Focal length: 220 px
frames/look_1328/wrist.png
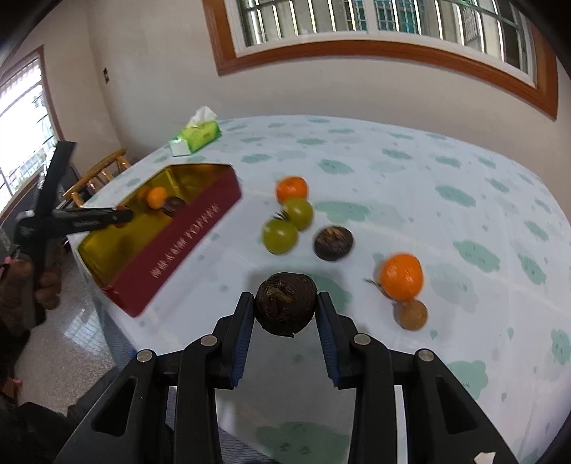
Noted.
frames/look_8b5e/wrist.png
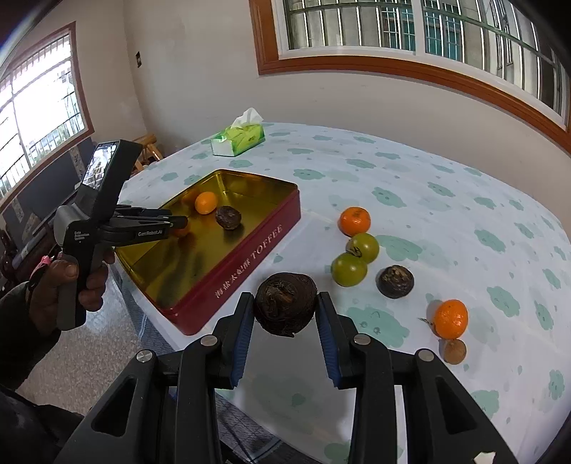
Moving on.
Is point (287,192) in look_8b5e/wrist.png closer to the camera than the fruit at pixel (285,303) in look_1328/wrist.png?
no

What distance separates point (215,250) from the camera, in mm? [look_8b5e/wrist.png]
289 mm

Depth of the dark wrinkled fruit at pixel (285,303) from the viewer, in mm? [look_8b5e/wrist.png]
109 mm

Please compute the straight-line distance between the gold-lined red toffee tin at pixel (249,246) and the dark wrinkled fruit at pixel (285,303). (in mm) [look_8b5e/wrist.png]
133 mm

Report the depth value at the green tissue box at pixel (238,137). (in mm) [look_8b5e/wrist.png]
521 mm

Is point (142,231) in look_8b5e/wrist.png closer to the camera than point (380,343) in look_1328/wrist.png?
no

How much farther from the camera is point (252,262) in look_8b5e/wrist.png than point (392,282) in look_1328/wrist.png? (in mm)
95 mm

